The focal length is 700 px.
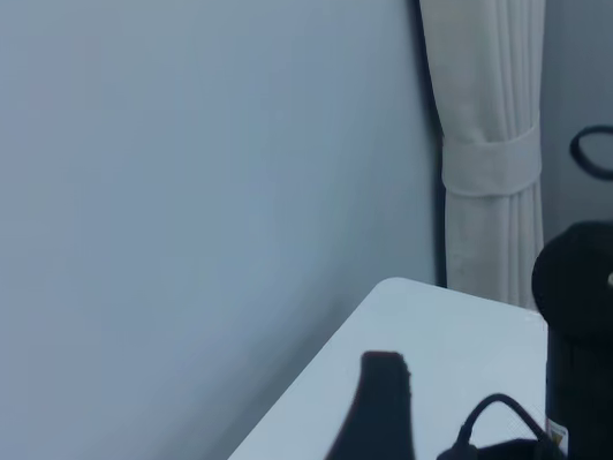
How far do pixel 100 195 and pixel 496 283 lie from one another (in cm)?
70.8

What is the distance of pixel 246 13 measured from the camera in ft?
2.262

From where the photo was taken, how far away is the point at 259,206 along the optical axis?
0.773m

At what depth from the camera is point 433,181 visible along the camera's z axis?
3.548 ft

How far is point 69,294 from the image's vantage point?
60.8 cm

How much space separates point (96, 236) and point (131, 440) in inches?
8.83

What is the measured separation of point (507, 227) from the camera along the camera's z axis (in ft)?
3.453

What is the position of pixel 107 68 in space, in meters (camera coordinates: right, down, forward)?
(-0.160, -0.130, 0.584)

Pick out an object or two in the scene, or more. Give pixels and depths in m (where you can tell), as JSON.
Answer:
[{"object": "black arm column", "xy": [605, 364]}, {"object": "white curtain", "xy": [490, 136], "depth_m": 0.975}]

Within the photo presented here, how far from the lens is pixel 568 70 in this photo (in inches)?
41.67

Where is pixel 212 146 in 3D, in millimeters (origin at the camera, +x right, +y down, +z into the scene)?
(-92, -81, 697)

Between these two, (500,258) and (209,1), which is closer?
(209,1)

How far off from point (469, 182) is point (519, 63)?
18.2cm

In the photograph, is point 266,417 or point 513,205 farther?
point 513,205

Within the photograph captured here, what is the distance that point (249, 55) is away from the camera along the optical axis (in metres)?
0.707

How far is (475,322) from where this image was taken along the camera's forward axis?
797 mm

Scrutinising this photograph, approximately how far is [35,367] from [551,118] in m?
0.854

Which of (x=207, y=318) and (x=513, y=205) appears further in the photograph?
(x=513, y=205)
